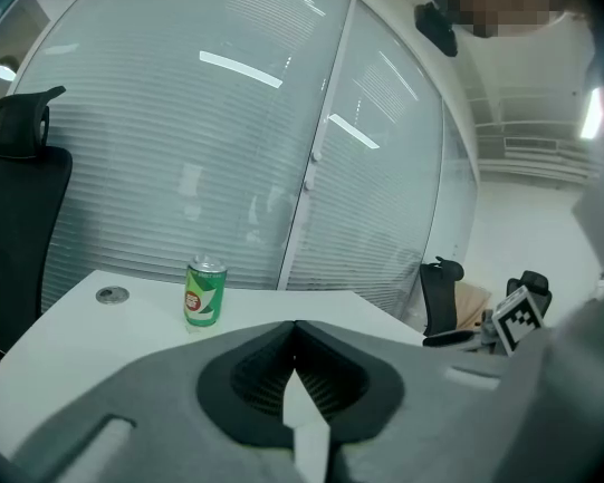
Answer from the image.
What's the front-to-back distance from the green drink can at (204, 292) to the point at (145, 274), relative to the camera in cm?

11.8

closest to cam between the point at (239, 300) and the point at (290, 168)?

point at (239, 300)

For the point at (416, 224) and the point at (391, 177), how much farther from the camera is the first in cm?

22.1

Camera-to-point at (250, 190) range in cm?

44.4

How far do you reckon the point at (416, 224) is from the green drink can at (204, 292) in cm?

114.5

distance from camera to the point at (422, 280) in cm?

97.4

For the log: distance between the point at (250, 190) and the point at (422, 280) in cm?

115.4

